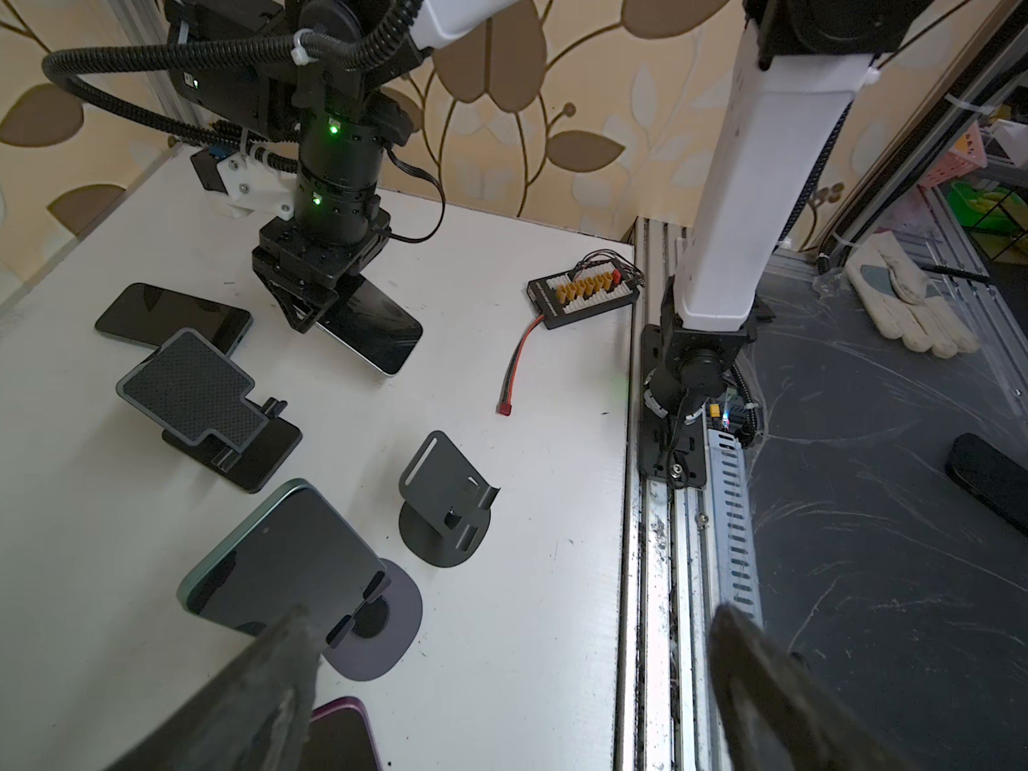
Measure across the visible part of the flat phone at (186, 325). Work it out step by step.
Actual span ≈ 15.4 cm
Opposite edges: (110, 305), (241, 340)
Span in the image = √((241 − 110)² + (340 − 305)²) = 136 px
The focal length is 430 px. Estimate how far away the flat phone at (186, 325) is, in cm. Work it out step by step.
Distance from the camera = focal length × actual span ÷ span in the image = 430 × 15.4 ÷ 136 = 48.7 cm
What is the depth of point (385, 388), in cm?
47.3
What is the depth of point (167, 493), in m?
0.394
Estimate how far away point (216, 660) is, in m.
0.335
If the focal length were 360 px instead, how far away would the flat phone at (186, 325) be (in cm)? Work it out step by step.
Distance from the camera = focal length × actual span ÷ span in the image = 360 × 15.4 ÷ 136 = 40.8 cm
